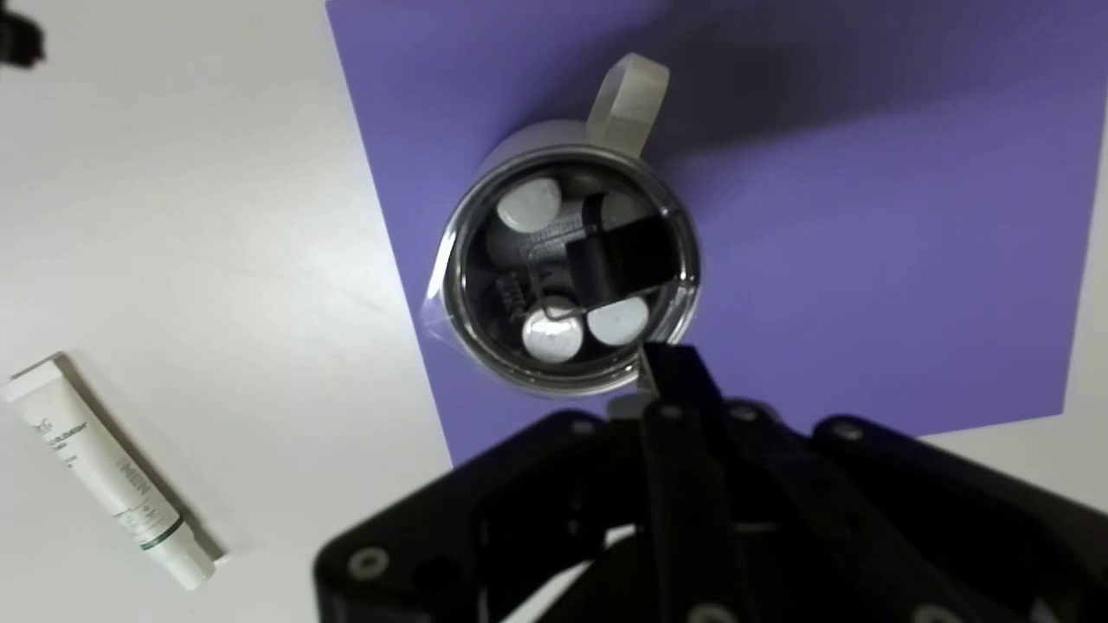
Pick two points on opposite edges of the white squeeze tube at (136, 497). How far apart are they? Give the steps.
Real size ≈ 14.4 cm
Opposite edges: (21, 373), (210, 576)
Apparent size = √((210 - 21)² + (576 - 373)²) = 277 px
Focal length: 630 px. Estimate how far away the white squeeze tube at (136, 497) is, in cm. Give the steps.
Distance from the camera = focal length · real size / apparent size = 630 · 14.4 / 277 = 32.8 cm
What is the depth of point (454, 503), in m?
0.098
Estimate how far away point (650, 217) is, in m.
0.197
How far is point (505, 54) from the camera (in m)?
0.269
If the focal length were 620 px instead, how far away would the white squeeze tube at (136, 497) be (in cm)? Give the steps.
Distance from the camera = focal length · real size / apparent size = 620 · 14.4 / 277 = 32.2 cm
